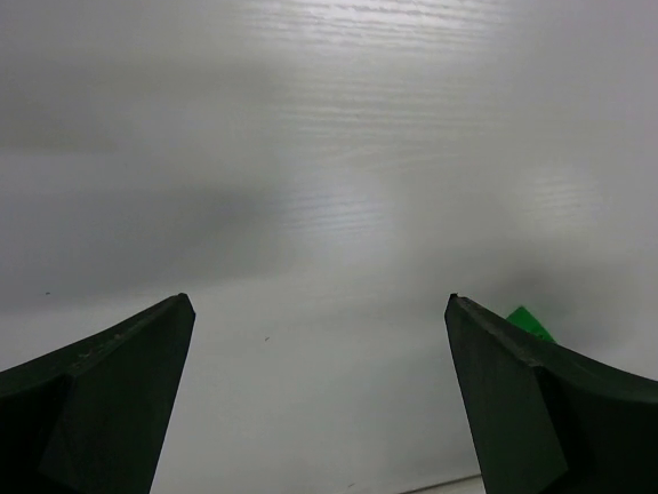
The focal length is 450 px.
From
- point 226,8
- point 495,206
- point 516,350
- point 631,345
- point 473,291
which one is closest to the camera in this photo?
point 516,350

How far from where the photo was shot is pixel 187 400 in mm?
268

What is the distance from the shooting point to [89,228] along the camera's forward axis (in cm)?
20.4

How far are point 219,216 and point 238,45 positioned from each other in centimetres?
7.7

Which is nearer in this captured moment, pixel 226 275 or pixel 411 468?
pixel 226 275

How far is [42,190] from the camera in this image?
7.53 inches

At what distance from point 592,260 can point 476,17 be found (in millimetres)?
186

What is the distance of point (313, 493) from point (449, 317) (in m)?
0.265

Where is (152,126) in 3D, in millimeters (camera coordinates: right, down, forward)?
(-75, -51, 190)

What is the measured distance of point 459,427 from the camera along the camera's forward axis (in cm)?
35.2

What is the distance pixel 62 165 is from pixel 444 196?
184 mm

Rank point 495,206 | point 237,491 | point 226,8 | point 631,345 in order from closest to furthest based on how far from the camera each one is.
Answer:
point 226,8 < point 495,206 < point 237,491 < point 631,345

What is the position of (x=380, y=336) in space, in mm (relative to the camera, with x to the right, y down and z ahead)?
(33, 57, 282)

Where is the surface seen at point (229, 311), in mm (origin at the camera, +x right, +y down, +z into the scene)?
(-54, 35, 245)

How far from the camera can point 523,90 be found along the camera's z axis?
225 millimetres

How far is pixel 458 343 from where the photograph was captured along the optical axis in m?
0.135

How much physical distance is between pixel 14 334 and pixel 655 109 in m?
0.364

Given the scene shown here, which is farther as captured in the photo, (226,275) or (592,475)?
(226,275)

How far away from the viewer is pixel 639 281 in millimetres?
324

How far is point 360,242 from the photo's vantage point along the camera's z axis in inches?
9.62

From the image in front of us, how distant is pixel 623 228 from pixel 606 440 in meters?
0.281

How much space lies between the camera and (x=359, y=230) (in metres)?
0.241

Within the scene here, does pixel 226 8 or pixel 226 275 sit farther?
pixel 226 275
